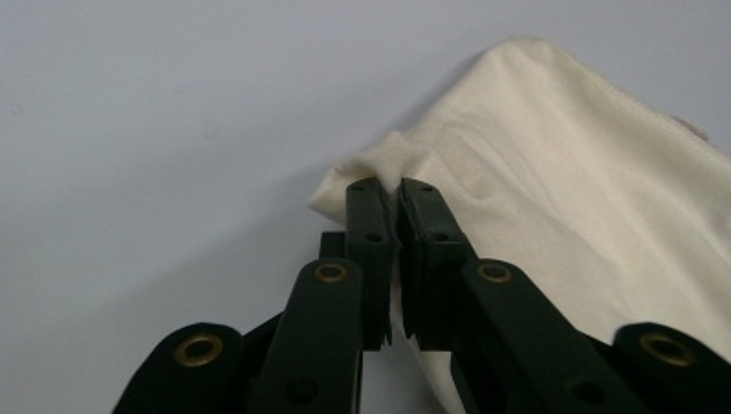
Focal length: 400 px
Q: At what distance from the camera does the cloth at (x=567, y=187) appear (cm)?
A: 13.2
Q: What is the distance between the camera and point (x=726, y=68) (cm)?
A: 19.0
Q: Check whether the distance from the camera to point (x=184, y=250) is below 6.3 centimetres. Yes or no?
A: No.
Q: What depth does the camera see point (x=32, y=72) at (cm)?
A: 13.6
